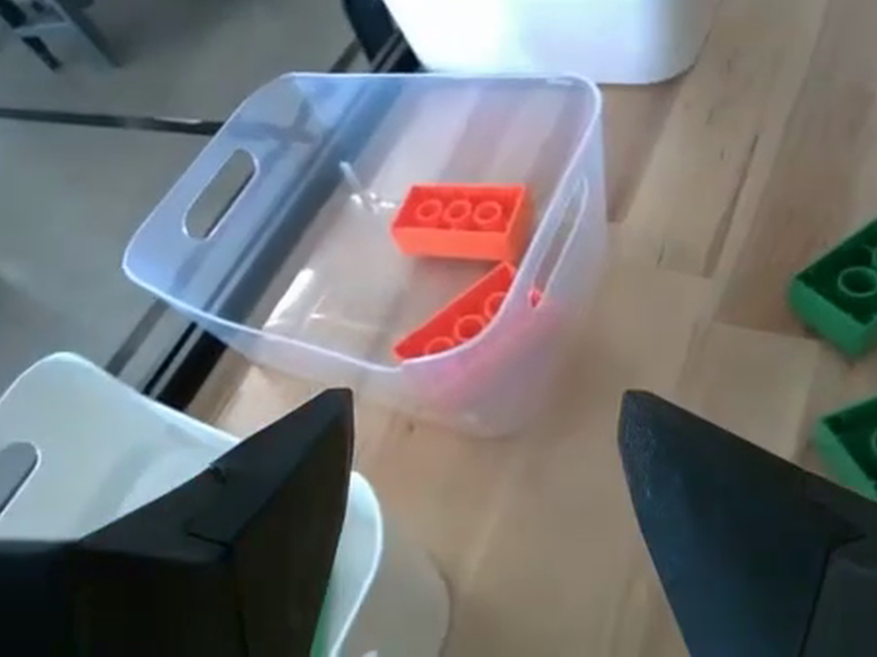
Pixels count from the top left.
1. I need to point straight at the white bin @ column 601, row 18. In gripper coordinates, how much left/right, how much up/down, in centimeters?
Right: 7.3 cm, up: 8.8 cm
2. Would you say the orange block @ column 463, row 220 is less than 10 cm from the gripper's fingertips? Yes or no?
No
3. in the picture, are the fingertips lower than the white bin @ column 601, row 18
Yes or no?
Yes
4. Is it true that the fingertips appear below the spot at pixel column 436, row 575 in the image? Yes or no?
No
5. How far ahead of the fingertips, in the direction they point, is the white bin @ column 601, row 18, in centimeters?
26.2 cm
